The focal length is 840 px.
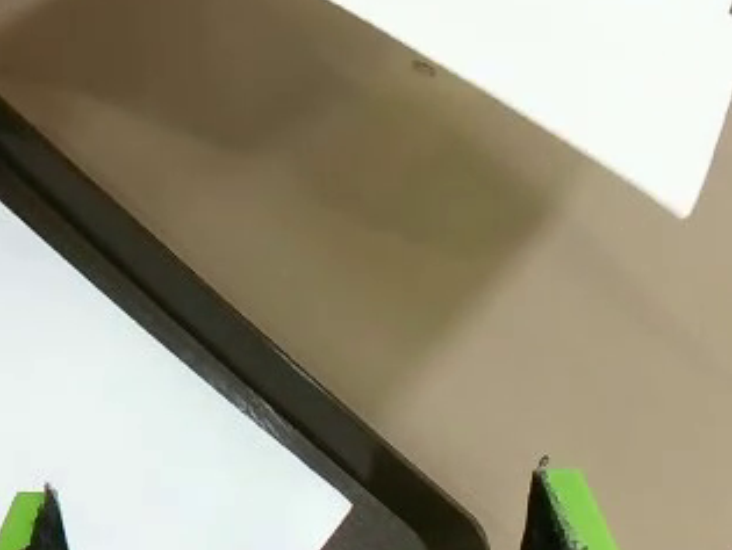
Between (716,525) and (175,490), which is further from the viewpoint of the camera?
(716,525)

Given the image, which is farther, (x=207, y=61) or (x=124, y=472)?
(x=207, y=61)

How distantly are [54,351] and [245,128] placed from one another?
187 millimetres

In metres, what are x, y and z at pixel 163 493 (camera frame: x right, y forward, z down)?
(-0.097, 0.396, 0.108)

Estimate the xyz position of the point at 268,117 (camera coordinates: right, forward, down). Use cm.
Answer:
(-6.0, 51.9, -9.9)

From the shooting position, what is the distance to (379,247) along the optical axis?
0.51 meters

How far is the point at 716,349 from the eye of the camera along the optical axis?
0.57 meters

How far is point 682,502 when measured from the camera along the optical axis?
516 millimetres

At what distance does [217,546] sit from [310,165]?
23.7 cm

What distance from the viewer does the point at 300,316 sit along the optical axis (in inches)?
18.61

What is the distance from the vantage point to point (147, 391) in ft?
1.35

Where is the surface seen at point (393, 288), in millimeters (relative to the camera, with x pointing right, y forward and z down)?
(17, 505, 8)

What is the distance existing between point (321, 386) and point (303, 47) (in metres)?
0.24

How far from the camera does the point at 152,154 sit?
47.5cm

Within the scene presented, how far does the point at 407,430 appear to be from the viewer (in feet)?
1.55

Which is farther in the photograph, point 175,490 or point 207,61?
point 207,61

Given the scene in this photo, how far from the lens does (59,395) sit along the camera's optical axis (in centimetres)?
39.3

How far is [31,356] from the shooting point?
394 mm

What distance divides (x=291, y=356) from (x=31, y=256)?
14.7cm

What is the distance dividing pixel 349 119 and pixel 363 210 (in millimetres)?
66

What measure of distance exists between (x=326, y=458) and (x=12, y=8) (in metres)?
0.33
